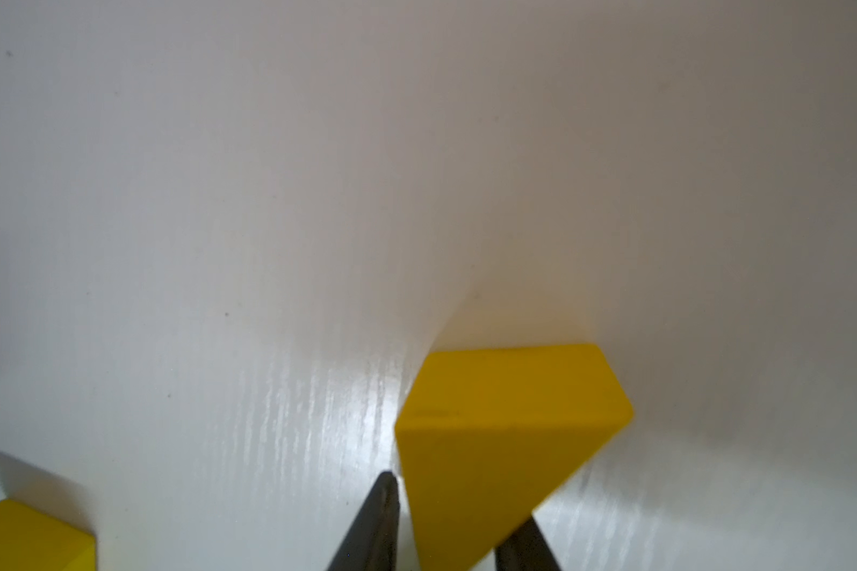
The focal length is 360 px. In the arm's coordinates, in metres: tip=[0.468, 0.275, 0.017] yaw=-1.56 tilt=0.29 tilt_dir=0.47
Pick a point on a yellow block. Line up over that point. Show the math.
Yellow block: at (475, 475)
Going straight down, the gripper lands at: (439, 494)
Gap right in the picture ~ 0.009 m
Gap up in the picture ~ 0.022 m
Picture right, in the arm's axes = (cos(yaw), sin(yaw)) = (cos(-1.56), sin(-1.56)) = (0.011, -1.000)
Picture up, in the arm's axes = (-sin(yaw), cos(yaw)) = (1.000, 0.011)
Move = gap right * picture right + gap up * picture up = 0.009 * (0.011, -1.000) + 0.022 * (1.000, 0.011) = (0.022, -0.009) m
Goal = tip + move = (0.468, 0.275) + (0.022, -0.009) = (0.490, 0.266) m
Distance to move = sqrt(0.022**2 + (-0.009)**2) = 0.024 m
Already lined up (within 0.02 m)? 0.024 >= 0.02, so no
